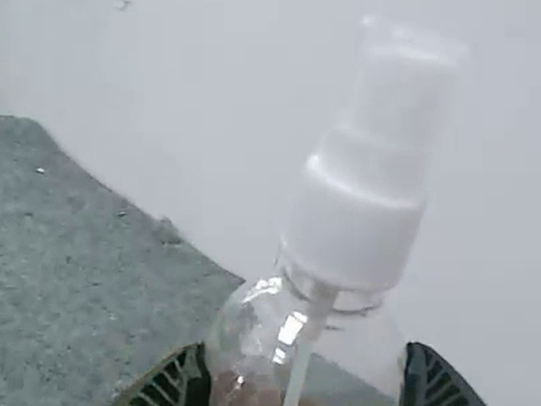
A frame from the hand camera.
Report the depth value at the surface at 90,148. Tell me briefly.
Roughly 63.8 cm.
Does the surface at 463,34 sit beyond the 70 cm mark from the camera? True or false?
False
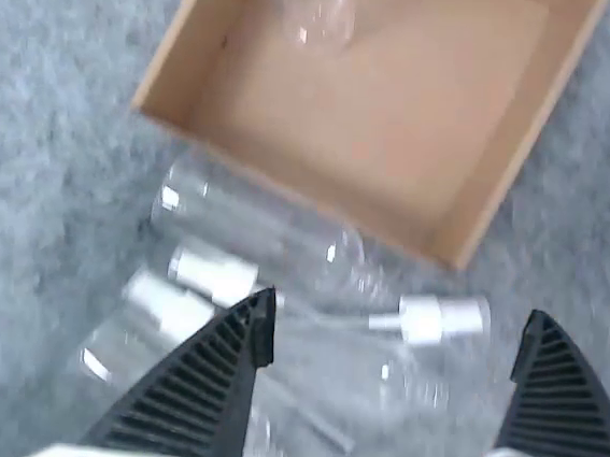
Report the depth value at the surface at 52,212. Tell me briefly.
Roughly 26.2 cm.
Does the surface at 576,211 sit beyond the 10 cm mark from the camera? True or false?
True
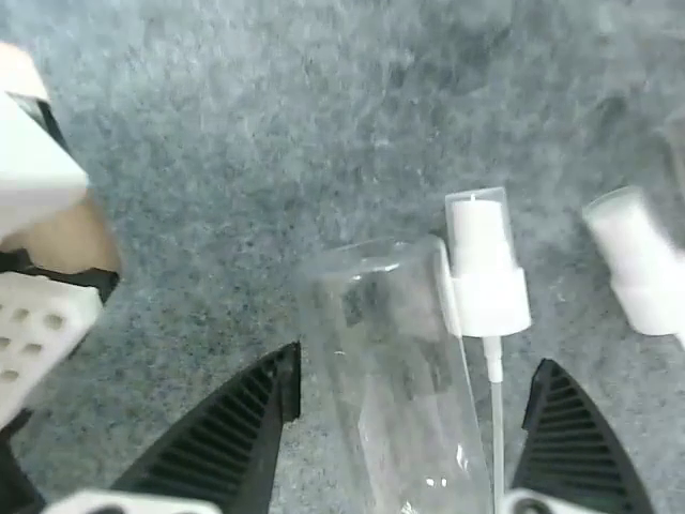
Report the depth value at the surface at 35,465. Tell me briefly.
Roughly 16.7 cm.
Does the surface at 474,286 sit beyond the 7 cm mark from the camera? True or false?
True
